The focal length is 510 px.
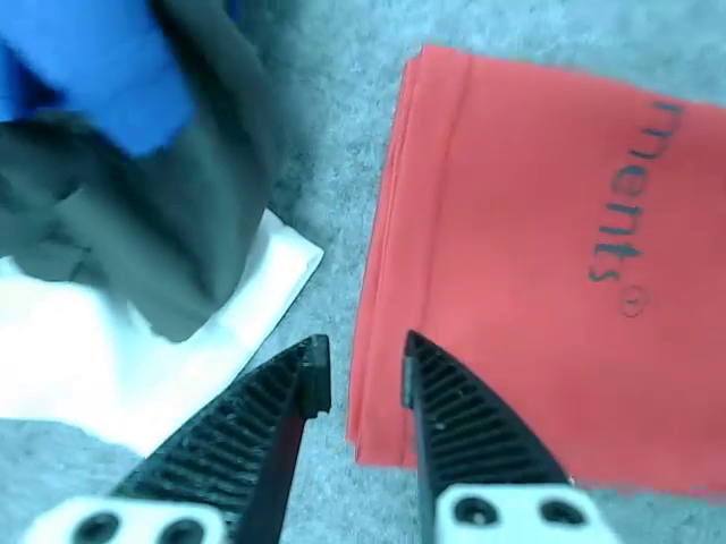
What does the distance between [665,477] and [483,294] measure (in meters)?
0.102

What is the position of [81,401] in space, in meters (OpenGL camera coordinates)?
(-0.102, -0.051, -0.195)

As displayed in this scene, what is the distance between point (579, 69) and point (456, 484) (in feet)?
0.514

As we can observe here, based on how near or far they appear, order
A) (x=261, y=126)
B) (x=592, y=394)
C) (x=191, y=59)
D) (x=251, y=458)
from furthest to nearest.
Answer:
(x=592, y=394), (x=261, y=126), (x=191, y=59), (x=251, y=458)

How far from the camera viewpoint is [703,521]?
8.46 inches

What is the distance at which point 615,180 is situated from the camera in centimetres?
18.4

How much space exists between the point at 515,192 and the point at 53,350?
17.9 centimetres

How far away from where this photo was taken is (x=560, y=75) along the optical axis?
0.176 meters

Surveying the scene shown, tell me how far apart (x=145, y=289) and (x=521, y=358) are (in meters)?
0.136

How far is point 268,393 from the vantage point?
104 mm

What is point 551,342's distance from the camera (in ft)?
0.643

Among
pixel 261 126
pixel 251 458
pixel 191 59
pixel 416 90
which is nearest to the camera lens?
pixel 251 458

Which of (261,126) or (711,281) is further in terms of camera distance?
(711,281)

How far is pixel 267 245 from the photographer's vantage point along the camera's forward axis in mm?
178

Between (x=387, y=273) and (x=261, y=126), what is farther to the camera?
(x=387, y=273)

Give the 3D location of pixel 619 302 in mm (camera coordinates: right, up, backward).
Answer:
(100, -13, -194)

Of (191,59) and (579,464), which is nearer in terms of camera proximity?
(191,59)

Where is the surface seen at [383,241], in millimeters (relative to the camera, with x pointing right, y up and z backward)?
(12, 9, -191)

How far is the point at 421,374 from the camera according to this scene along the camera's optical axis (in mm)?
114

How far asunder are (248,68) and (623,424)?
7.24 inches

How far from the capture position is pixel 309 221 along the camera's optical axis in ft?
0.627

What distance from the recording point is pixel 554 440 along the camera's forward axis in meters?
0.199

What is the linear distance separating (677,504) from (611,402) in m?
0.061
